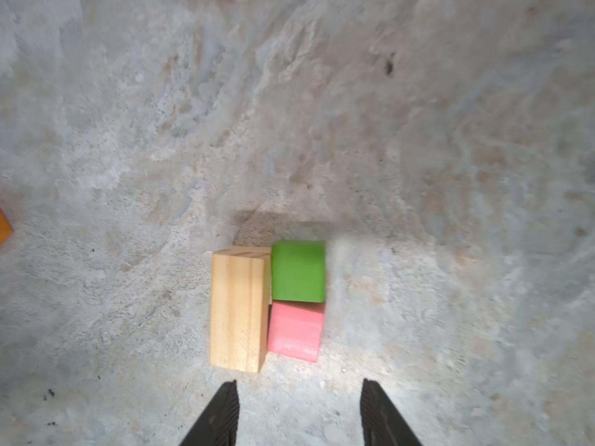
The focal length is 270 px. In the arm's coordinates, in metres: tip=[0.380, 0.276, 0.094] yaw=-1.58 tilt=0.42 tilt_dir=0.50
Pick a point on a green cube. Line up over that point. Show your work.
Green cube: at (299, 269)
Going straight down, the gripper lands at: (318, 325)
Error right in the image ≈ -0.010 m
Error up in the image ≈ 0.029 m
Image right, in the arm's axes = (cos(yaw), sin(yaw)) = (cos(-1.58), sin(-1.58)) = (-0.009, -1.000)
Image up, in the arm's axes = (-sin(yaw), cos(yaw)) = (1.000, -0.009)
Move = error right × image right + error up × image up = -0.010 × (-0.009, -1.000) + 0.029 × (1.000, -0.009) = (0.029, 0.010) m
New position = tip + move = (0.380, 0.276) + (0.029, 0.010) = (0.409, 0.286) m
Length of the move = √(0.029² + 0.010²) = 0.031 m
Lined up before moving (within 0.02 m)? 0.031 ≥ 0.02, so no
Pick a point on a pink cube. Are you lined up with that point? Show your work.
Pink cube: at (295, 330)
Going straight down, the gripper lands at: (318, 325)
Error right in the image ≈ -0.013 m
Error up in the image ≈ -0.004 m
Image right, in the arm's axes = (cos(yaw), sin(yaw)) = (cos(-1.58), sin(-1.58)) = (-0.009, -1.000)
Image up, in the arm's axes = (-sin(yaw), cos(yaw)) = (1.000, -0.009)
Move = error right × image right + error up × image up = -0.013 × (-0.009, -1.000) + (-0.004) × (1.000, -0.009) = (-0.004, 0.013) m
New position = tip + move = (0.380, 0.276) + (-0.004, 0.013) = (0.376, 0.289) m
Length of the move = √((-0.004)² + 0.013²) = 0.014 m
Lined up (within 0.02 m)? 0.014 < 0.02, so yes
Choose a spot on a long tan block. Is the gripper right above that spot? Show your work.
Long tan block: at (236, 311)
Going straight down, the gripper lands at: (318, 325)
Error right in the image ≈ -0.041 m
Error up in the image ≈ 0.010 m
Image right, in the arm's axes = (cos(yaw), sin(yaw)) = (cos(-1.58), sin(-1.58)) = (-0.009, -1.000)
Image up, in the arm's axes = (-sin(yaw), cos(yaw)) = (1.000, -0.009)
Move = error right × image right + error up × image up = -0.041 × (-0.009, -1.000) + 0.010 × (1.000, -0.009) = (0.010, 0.041) m
New position = tip + move = (0.380, 0.276) + (0.010, 0.041) = (0.390, 0.317) m
Length of the move = √(0.010² + 0.041²) = 0.042 m
Lined up (within 0.02 m)? 0.042 ≥ 0.02, so no
